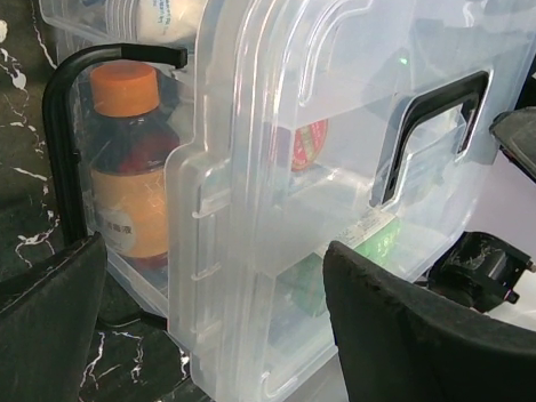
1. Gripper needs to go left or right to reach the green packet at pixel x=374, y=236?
right
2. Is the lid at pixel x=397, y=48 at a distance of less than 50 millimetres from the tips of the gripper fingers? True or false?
false
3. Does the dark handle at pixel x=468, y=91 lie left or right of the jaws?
right
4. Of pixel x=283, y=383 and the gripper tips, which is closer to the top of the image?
the gripper tips
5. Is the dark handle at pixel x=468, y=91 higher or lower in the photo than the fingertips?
higher
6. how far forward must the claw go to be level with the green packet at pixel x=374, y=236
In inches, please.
0.8 inches
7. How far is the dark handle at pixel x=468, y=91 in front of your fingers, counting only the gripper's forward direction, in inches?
2.6 inches
